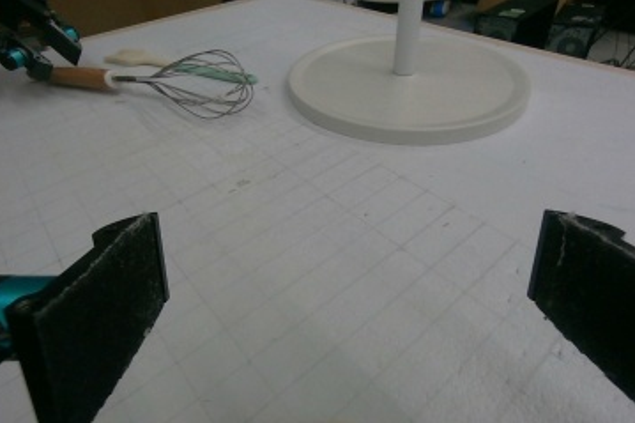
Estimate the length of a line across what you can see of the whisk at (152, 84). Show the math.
Real size: about 20.1 cm
Endpoints: (57, 84), (252, 84)
Size in pixels = 252 - 57 = 195 px
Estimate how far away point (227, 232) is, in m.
0.22
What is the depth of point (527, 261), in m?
0.19
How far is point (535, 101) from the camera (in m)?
0.31
